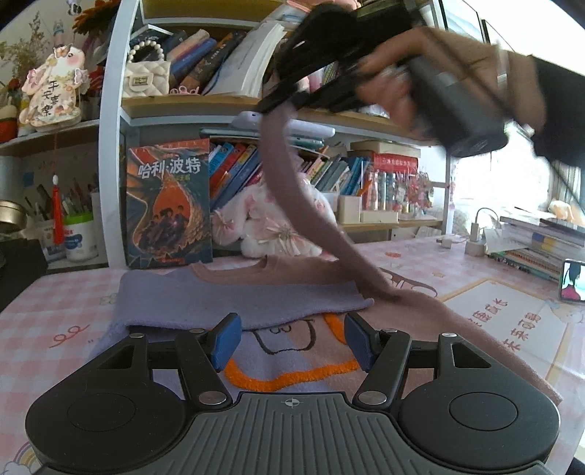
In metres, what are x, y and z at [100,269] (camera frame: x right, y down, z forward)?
(-0.373, 0.034, 0.434)

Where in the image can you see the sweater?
[278,347]

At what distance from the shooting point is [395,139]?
0.764 meters

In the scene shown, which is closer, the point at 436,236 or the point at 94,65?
the point at 94,65

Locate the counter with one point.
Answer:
(55, 311)

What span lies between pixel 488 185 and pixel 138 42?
6.020ft

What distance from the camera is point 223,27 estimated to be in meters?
0.500

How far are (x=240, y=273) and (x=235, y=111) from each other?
14.51 inches

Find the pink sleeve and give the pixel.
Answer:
(293,190)

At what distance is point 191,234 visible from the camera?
0.460 m

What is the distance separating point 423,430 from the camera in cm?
4.5

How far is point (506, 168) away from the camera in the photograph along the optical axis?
1.450m

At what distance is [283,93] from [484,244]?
597 millimetres

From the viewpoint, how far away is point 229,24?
0.503 m

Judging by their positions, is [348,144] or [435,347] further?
[348,144]

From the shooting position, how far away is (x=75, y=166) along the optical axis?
56.7 centimetres

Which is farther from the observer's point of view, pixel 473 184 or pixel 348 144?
pixel 473 184

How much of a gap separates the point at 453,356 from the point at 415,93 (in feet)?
0.512

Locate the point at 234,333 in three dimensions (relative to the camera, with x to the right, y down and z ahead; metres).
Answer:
(-0.026, 0.036, 0.117)

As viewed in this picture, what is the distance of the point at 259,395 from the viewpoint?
6.1cm
